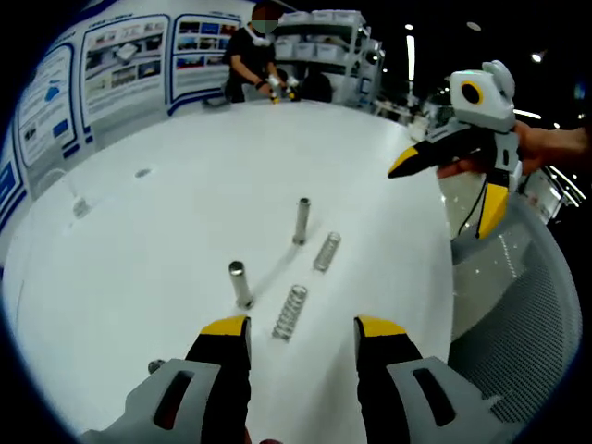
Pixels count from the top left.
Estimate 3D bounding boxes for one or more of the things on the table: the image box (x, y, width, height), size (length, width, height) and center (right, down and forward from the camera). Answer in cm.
silver metal pin: [228, 261, 25, 48]; [1.5, 1.0, 5.8]; [-4.3, 5.4, 14.6] cm
silver metal pin: [292, 198, 19, 47]; [1.3, 1.1, 5.7]; [0.5, 0.2, 21.3] cm

